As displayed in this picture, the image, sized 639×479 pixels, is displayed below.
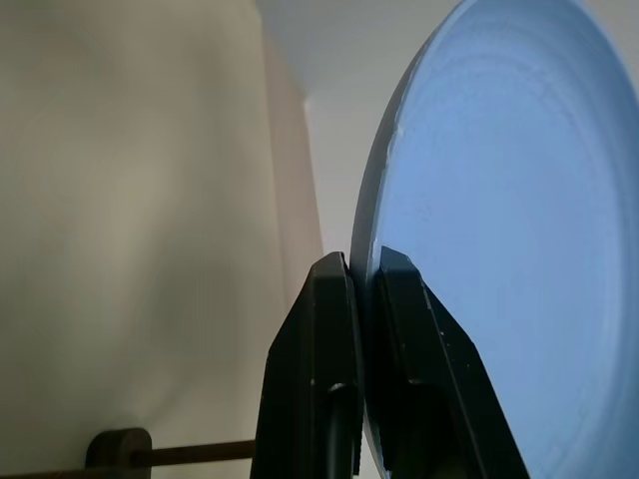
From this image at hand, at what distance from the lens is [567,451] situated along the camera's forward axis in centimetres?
15.6

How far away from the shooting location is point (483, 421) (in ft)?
0.188

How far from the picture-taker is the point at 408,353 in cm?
6.3

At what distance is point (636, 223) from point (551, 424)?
0.107m

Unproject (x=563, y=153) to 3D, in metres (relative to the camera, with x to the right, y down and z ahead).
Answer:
(0.107, -0.037, 0.167)

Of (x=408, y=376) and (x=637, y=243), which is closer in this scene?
(x=408, y=376)

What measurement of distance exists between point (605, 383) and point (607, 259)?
5.7 centimetres

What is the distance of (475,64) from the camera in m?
0.130

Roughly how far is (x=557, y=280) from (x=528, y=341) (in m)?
0.032

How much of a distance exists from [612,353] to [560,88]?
121mm

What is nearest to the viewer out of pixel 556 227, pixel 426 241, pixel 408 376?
pixel 408 376

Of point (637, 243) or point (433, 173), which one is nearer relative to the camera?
point (433, 173)

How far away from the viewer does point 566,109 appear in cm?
16.3

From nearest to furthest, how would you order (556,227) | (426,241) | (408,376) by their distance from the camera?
(408,376) → (426,241) → (556,227)

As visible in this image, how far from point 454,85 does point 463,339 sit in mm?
91

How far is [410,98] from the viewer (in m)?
0.086

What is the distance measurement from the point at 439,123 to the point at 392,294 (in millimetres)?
74

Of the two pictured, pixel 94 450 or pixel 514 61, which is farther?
pixel 94 450

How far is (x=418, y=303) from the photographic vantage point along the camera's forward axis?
70 millimetres

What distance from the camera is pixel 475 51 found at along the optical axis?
12.8 cm

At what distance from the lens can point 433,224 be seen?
0.402ft

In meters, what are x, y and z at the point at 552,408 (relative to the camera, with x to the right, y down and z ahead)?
(0.096, 0.069, 0.157)

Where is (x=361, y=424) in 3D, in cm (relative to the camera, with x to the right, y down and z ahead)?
(0.7, 2.9, 6.1)
